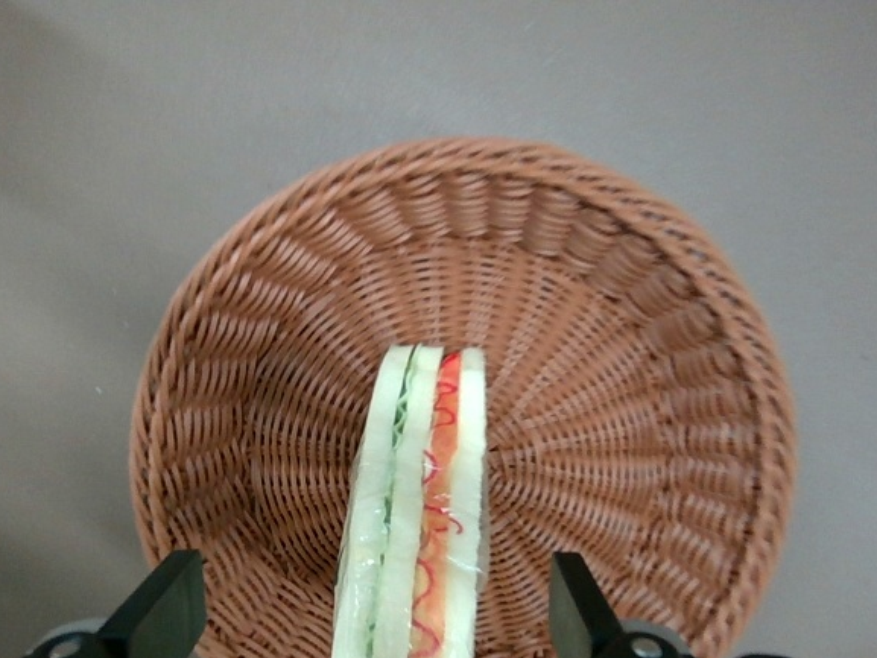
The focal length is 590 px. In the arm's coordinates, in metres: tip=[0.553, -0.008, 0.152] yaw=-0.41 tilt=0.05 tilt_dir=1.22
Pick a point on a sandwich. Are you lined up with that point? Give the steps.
Sandwich: pixel (412, 523)
Spot straight below the gripper: (393, 485)
Gap right in the picture: about 0.007 m
Gap up in the picture: about -0.012 m
Picture right, in the arm's axes = (cos(yaw), sin(yaw)) = (cos(-0.41), sin(-0.41)) = (0.917, -0.399)
Picture up, in the arm's axes = (-sin(yaw), cos(yaw)) = (0.399, 0.917)
Move = gap right * picture right + gap up * picture up = 0.007 * (0.917, -0.399) + (-0.012) * (0.399, 0.917) = (0.002, -0.014) m
New position = tip + move = (0.553, -0.008) + (0.002, -0.014) = (0.555, -0.022) m
Distance to move = sqrt(0.002^2 + (-0.014)^2) = 0.014 m
Lined up (within 0.02 m)? 0.014 < 0.02, so yes
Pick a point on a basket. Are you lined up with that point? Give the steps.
Basket: pixel (620, 366)
Spot straight below the gripper: (393, 485)
Gap right in the picture: about 0.110 m
Gap up in the picture: about 0.039 m
Picture right, in the arm's axes = (cos(yaw), sin(yaw)) = (cos(-0.41), sin(-0.41)) = (0.917, -0.399)
Picture up, in the arm's axes = (-sin(yaw), cos(yaw)) = (0.399, 0.917)
Move = gap right * picture right + gap up * picture up = 0.110 * (0.917, -0.399) + 0.039 * (0.399, 0.917) = (0.116, -0.008) m
New position = tip + move = (0.553, -0.008) + (0.116, -0.008) = (0.669, -0.016) m
Distance to move = sqrt(0.116^2 + (-0.008)^2) = 0.116 m
Lined up (within 0.02 m)? 0.116 >= 0.02, so no
